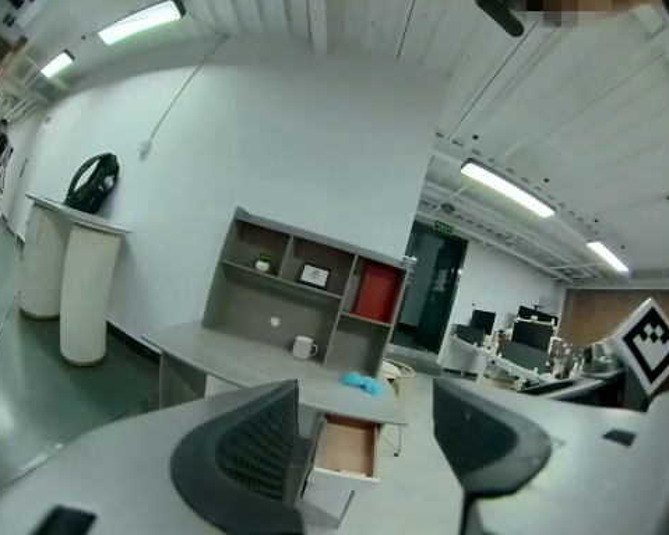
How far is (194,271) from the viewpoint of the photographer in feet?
3.72

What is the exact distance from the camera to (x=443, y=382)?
0.263ft

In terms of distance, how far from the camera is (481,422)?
0.164 feet

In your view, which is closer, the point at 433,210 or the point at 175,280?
the point at 175,280

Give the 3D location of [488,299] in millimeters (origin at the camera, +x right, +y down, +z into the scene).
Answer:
(3051, 632, 3494)

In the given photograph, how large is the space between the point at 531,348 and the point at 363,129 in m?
2.63

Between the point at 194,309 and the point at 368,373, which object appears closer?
the point at 368,373

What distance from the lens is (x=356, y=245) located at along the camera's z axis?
43.36 inches

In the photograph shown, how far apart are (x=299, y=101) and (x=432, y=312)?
4.08 meters

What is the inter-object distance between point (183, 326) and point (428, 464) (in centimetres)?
181.2

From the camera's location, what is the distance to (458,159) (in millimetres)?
1850

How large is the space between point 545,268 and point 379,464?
482.0 cm

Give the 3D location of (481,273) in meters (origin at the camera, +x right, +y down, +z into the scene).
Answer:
(2.897, 0.089, 3.562)

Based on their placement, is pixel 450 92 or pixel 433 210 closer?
pixel 450 92

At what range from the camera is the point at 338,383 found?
0.79m

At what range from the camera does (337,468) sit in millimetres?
516

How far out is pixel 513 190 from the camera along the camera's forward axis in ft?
5.01

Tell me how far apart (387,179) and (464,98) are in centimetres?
126.0

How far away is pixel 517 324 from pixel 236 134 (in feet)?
11.10

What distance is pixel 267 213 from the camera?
1.14 meters

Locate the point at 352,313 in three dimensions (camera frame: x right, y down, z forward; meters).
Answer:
(0.088, 0.231, 1.032)

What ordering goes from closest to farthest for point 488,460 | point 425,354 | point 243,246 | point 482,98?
point 488,460, point 243,246, point 482,98, point 425,354

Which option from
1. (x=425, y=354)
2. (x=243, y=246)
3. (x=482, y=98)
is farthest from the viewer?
(x=425, y=354)
